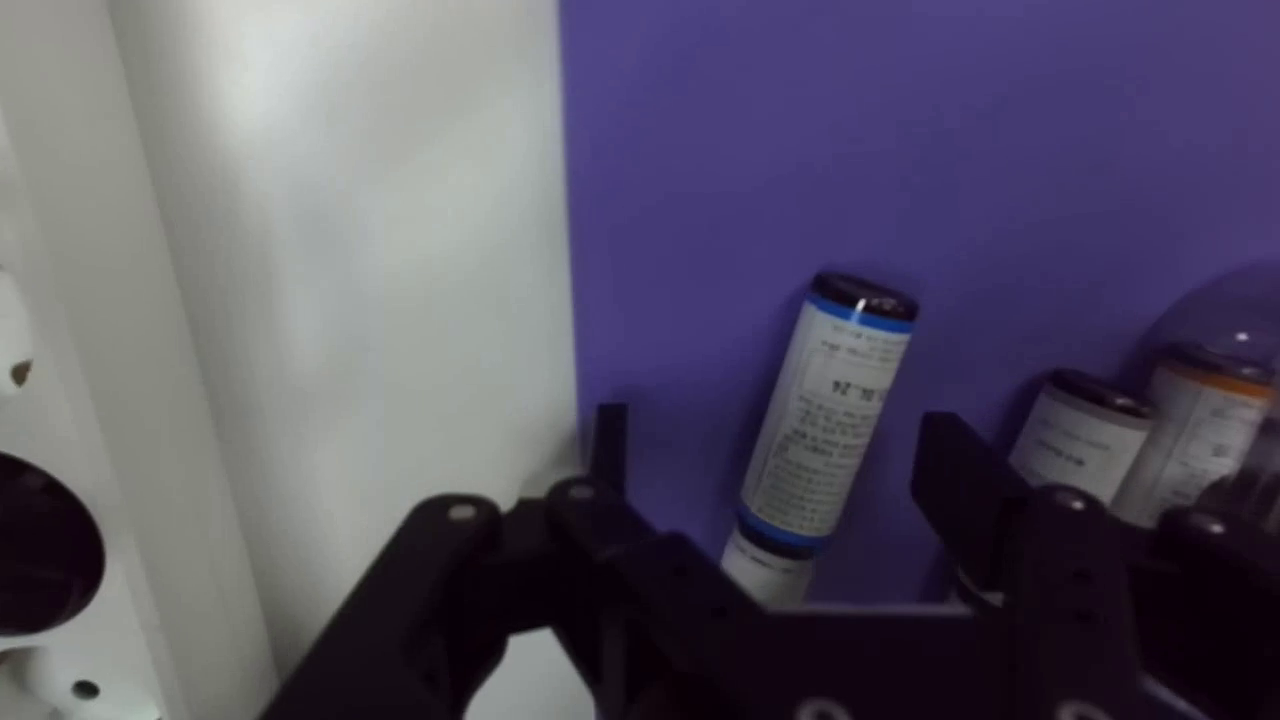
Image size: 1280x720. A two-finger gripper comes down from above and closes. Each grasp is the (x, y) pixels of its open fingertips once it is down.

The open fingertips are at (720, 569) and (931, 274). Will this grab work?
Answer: Yes

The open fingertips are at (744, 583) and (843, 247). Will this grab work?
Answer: Yes

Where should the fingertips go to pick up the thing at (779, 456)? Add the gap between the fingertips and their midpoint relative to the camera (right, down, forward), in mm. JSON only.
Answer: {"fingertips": [[711, 410], [881, 445]], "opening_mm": 44, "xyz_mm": [37, 16, 178]}

